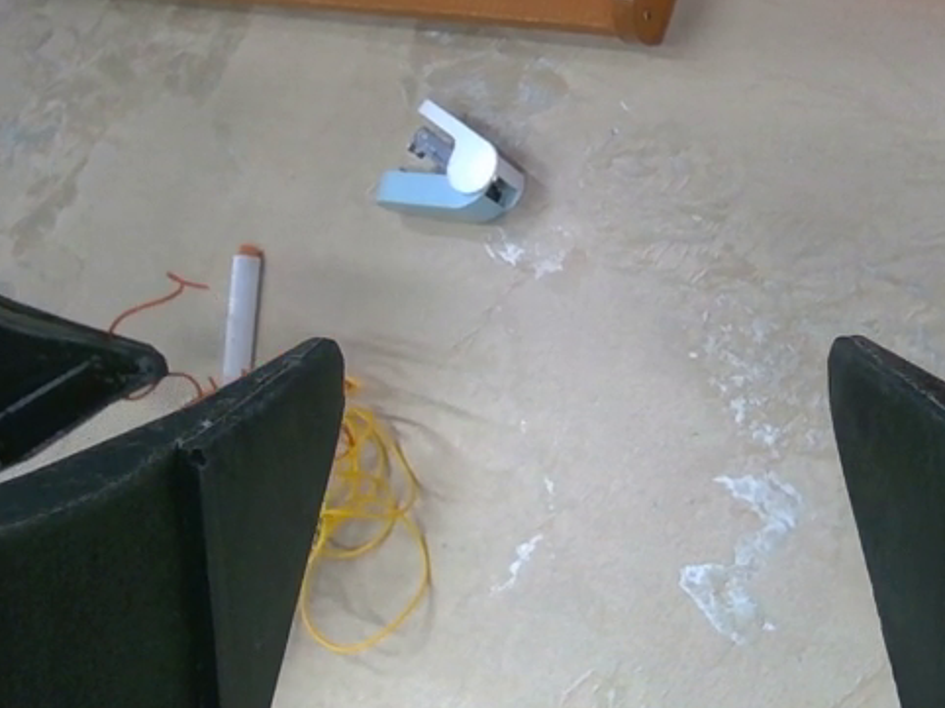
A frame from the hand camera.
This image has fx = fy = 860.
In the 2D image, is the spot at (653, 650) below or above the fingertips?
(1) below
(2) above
(1)
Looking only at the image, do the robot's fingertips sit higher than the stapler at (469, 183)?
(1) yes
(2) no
(2)
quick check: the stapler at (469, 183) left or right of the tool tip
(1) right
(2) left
(2)
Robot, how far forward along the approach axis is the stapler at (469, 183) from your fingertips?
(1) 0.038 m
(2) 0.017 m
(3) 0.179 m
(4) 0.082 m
(3)
